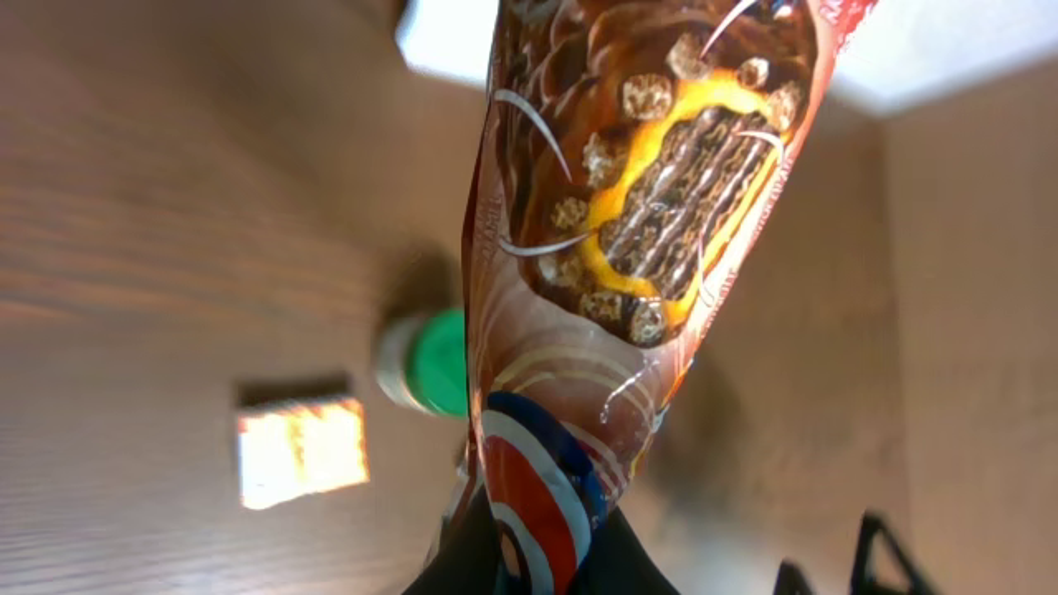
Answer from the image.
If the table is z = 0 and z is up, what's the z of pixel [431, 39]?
4.4 cm

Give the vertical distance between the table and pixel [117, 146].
0.0 cm

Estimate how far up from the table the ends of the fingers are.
30.2 cm

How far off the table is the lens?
38.3 cm

